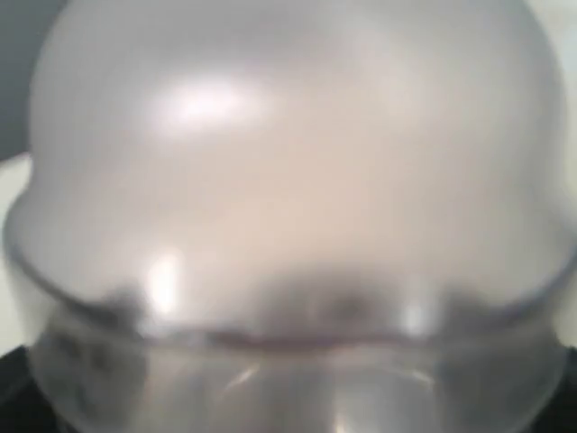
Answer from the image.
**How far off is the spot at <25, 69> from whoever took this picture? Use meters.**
From the lens, the spot at <25, 69> is about 0.70 m away.

